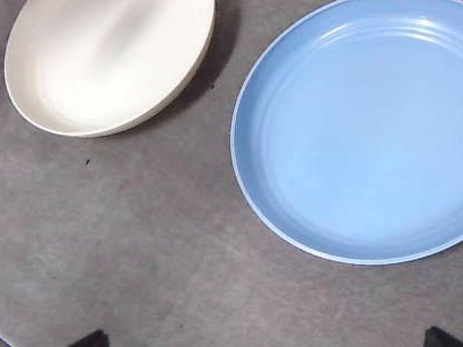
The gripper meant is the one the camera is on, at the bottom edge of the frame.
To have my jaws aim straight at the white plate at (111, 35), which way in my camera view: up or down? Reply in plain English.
That's a move up.
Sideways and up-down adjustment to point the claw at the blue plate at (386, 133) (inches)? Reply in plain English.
Slide 3.3 in right and 0.1 in up.
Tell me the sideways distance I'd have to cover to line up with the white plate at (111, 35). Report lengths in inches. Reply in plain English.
5.4 in left.
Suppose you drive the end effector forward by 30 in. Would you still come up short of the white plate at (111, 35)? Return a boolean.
False
